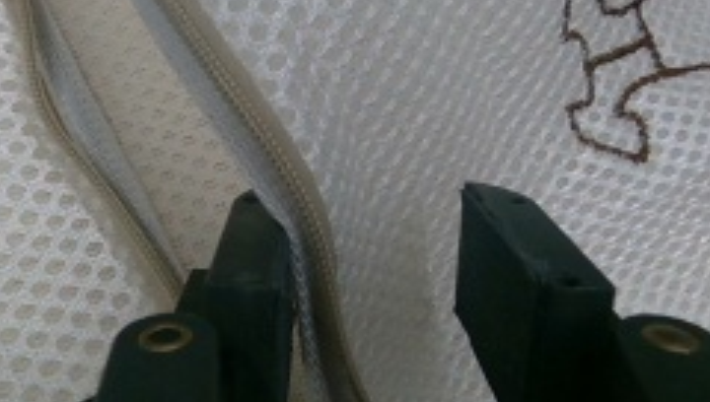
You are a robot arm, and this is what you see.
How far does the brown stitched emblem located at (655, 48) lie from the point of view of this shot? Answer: about 16.6 centimetres
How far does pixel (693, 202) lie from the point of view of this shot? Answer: about 15.2 centimetres
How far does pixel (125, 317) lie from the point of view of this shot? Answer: about 9.1 centimetres
